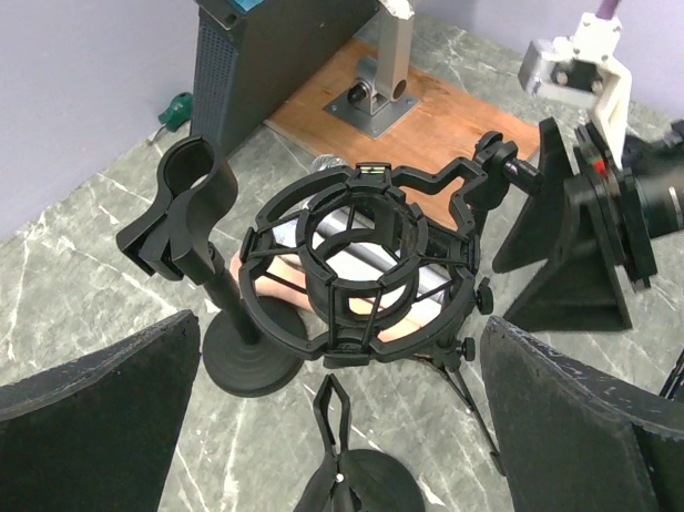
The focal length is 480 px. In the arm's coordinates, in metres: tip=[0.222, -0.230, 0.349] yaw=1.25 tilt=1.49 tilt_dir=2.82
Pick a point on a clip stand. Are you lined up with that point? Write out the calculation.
Clip stand: at (162, 241)
Where the gripper would land if it went straight down: (369, 498)
Error right in the picture: about -0.122 m
Error up in the picture: about 0.111 m
Picture right, in the arm's axes = (cos(yaw), sin(yaw)) = (cos(1.25), sin(1.25)) = (0.315, 0.949)
Picture up, in the arm's axes = (-sin(yaw), cos(yaw)) = (-0.949, 0.315)
Move = error right * picture right + error up * picture up = -0.122 * (0.315, 0.949) + 0.111 * (-0.949, 0.315) = (-0.144, -0.081) m
New position = tip + move = (0.222, -0.230) + (-0.144, -0.081) = (0.078, -0.311) m
Distance to move = sqrt((-0.144)^2 + (-0.081)^2) = 0.165 m
Lined up (within 0.02 m)? 0.165 >= 0.02, so no
